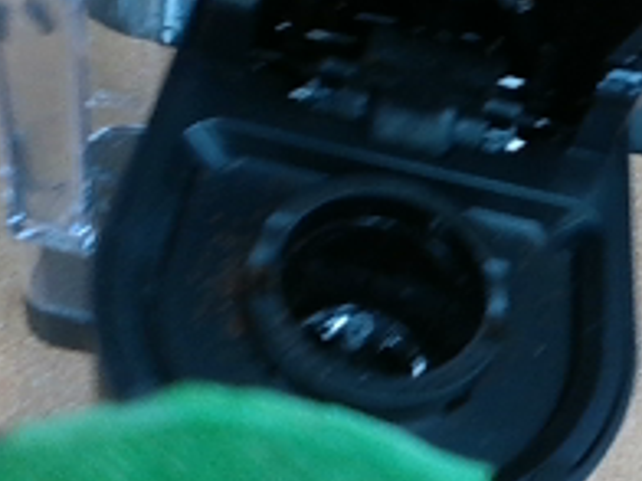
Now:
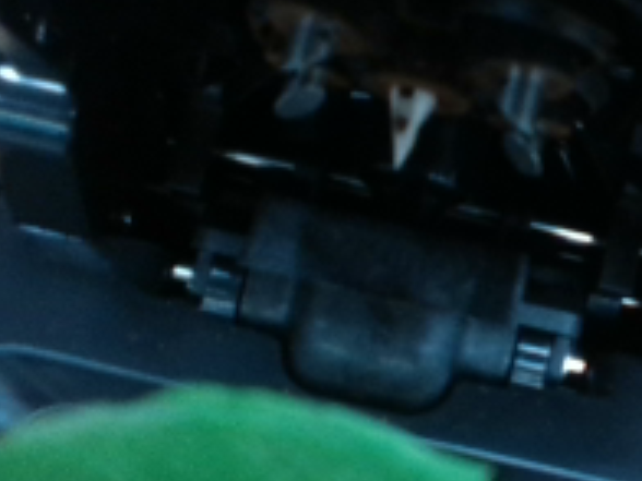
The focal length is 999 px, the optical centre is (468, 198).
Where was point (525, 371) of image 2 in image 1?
[490, 145]
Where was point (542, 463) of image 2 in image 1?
[504, 185]
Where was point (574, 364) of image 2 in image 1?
[516, 144]
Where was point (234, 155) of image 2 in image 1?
[314, 32]
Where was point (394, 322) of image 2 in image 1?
[424, 110]
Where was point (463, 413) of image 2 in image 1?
[460, 162]
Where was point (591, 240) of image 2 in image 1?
[520, 83]
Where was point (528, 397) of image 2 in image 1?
[494, 156]
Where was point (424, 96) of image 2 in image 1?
out of view
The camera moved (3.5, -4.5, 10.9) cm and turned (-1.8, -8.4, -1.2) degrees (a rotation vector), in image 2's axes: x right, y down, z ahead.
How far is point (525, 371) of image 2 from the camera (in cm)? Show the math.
In image 1: (490, 145)
Lens distortion: small
With the camera's turn undone = (490, 145) rotated by (1.8, 8.4, 1.2) degrees = (640, 114)
Disparity in y = 114 - 371 = -257 px
Pixels from centre = 114 - 198 = -84 px
Depth = (focal length * move down - pixels from centre * move ahead) / disparity = (999 * (-4.5) - (-84) * 10.9) / (-257) = (-4495.5 - (-915.6)) / (-257) = -3579.9 / (-257) = 13.9 cm
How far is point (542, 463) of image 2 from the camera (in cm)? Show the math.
In image 1: (504, 185)
Lens distortion: small
With the camera's turn undone = (504, 185) rotated by (1.8, 8.4, 1.2) degrees = (653, 155)
Disparity in y = 155 - 463 = -308 px
Pixels from centre = 155 - 198 = -43 px
Depth = (focal length * move down - pixels from centre * move ahead) / disparity = (999 * (-4.5) - (-43) * 10.9) / (-308) = (-4495.5 - (-468.7)) / (-308) = -4026.8 / (-308) = 13.1 cm
